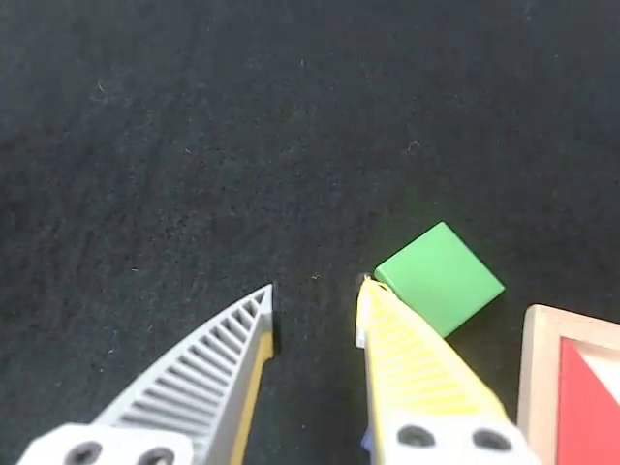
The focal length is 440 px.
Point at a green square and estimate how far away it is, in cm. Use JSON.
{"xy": [441, 278], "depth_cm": 16.4}
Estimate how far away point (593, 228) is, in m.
0.179
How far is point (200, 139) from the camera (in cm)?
20.0
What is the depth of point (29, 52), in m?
0.223
